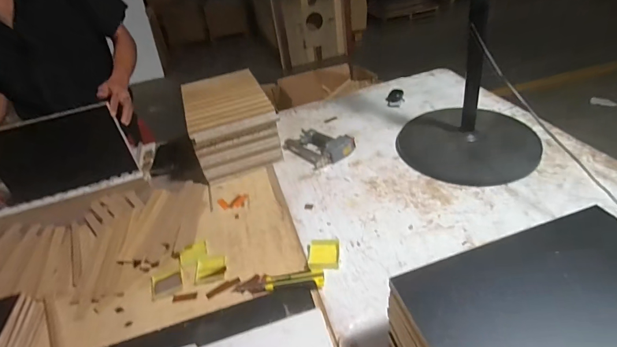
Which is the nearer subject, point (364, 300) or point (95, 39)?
point (364, 300)

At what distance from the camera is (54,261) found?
83.5cm

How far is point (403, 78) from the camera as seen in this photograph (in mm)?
1348

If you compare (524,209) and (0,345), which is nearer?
(0,345)

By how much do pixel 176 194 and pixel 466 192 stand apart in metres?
0.752

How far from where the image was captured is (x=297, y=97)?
7.452ft

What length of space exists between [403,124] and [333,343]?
726 millimetres

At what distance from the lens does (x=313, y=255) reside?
0.738 m

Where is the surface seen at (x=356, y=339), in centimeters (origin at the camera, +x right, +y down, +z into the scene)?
(8.3, 28.8, 59.6)

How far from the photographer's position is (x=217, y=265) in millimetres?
765

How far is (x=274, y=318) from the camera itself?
0.653 metres

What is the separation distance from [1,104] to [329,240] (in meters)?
1.127

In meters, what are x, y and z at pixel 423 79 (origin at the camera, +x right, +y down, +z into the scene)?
(0.440, -0.360, 1.317)

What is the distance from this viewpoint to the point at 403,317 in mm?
475

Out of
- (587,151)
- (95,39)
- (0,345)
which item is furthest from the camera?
(95,39)

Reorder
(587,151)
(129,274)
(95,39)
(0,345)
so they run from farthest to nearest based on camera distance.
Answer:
(95,39)
(587,151)
(129,274)
(0,345)

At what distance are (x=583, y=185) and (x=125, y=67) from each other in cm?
127.1

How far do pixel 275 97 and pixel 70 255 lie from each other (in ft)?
5.314

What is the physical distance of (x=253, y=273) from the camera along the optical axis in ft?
2.433

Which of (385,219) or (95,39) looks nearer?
(385,219)

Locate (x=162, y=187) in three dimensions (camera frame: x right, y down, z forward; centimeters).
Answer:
(-42.1, 3.9, 98.6)

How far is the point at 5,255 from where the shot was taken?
86.1 cm

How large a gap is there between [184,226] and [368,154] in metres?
0.541
